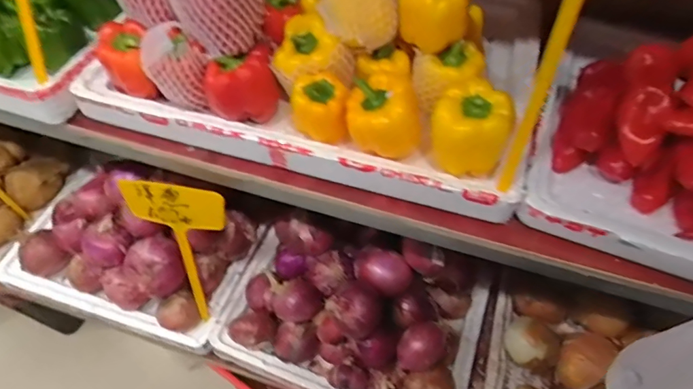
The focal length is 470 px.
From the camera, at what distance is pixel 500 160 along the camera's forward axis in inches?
22.18

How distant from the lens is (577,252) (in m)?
0.554

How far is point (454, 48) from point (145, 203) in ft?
1.536

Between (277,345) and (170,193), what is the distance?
34.2 cm

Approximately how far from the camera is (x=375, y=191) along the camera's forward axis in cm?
58.7

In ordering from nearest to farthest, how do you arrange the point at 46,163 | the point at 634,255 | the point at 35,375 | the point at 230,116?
the point at 634,255, the point at 230,116, the point at 46,163, the point at 35,375

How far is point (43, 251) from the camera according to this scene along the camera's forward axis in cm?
87.9

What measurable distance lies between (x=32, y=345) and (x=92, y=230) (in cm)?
112.4

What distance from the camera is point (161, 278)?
31.21 inches

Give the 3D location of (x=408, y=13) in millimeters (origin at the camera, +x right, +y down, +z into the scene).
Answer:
(73, -214, 550)

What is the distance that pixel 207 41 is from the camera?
0.552 meters

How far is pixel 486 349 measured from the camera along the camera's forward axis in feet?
2.963

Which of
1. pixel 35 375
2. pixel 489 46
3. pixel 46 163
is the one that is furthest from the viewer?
pixel 35 375

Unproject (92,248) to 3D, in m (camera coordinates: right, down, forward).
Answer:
(-0.446, 0.095, 0.818)

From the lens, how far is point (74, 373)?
5.299 feet

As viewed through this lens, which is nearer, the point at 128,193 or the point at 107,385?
the point at 128,193

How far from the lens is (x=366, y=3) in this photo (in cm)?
55.1

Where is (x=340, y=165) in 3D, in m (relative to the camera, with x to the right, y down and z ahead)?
(-0.007, -0.035, 0.568)

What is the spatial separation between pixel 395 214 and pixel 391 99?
0.144m

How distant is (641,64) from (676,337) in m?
0.323

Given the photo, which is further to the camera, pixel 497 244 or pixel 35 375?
pixel 35 375
